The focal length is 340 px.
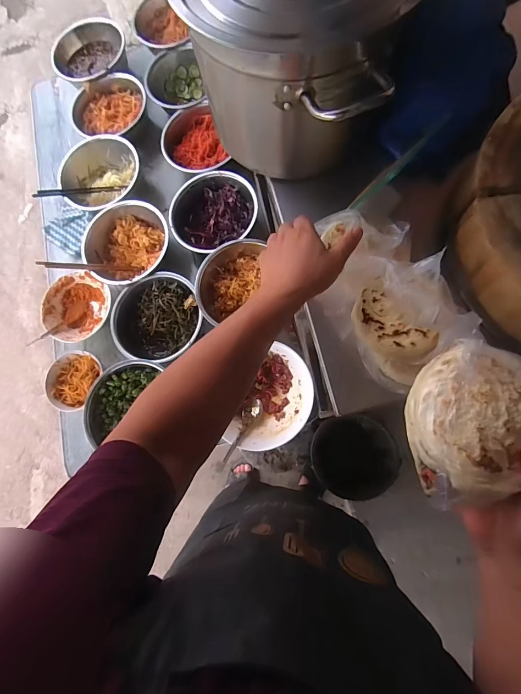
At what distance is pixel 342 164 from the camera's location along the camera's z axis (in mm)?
592

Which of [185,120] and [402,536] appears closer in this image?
[185,120]

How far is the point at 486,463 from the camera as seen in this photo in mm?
275

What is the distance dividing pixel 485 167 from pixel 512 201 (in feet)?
0.178

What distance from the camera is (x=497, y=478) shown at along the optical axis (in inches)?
10.93

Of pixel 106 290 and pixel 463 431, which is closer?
pixel 463 431

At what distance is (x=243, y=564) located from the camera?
287 millimetres

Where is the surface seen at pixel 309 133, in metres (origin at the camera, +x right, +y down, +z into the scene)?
(0.075, -0.328, 0.521)

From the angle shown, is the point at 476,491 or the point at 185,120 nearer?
the point at 476,491

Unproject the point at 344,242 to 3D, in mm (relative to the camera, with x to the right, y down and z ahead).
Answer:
(105, -131, 425)

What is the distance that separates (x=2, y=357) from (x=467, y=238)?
6.284ft

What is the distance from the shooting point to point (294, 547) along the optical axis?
0.336 m

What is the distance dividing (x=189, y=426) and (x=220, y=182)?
680 mm

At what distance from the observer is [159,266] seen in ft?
2.530

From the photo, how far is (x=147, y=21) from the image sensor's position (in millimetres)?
943

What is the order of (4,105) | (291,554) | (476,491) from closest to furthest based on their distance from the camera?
1. (476,491)
2. (291,554)
3. (4,105)

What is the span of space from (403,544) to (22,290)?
200.0 centimetres

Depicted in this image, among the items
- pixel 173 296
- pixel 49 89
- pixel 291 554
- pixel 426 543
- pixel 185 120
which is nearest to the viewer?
pixel 291 554

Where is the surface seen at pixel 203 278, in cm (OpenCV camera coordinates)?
(-12.8, -15.3, 75.6)

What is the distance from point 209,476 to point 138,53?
148.4 centimetres

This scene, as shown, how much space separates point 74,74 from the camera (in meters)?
0.960

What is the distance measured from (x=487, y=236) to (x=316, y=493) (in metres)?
1.182

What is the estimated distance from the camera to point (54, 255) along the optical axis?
89.1 centimetres
